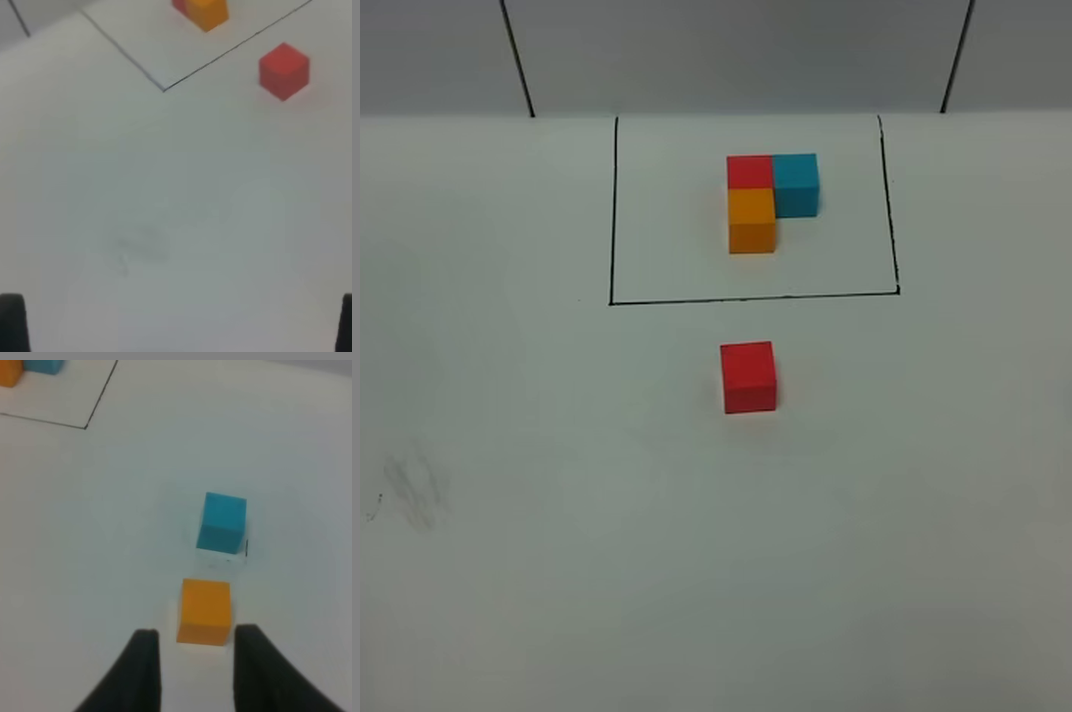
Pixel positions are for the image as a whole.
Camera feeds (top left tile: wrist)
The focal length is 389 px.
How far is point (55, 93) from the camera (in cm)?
60.1
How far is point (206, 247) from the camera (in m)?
0.43
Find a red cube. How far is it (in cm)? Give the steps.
Position in the image: (283, 70)
Edge pixels: (270, 51), (298, 91)
Size in the image = √((298 − 270)² + (91 − 51)²) = 49 px
Physical size ≈ 6.3 cm
Distance = focal length × physical size / size in the image = 389 × 6.3 / 49 = 50.0 cm
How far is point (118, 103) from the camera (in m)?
0.57
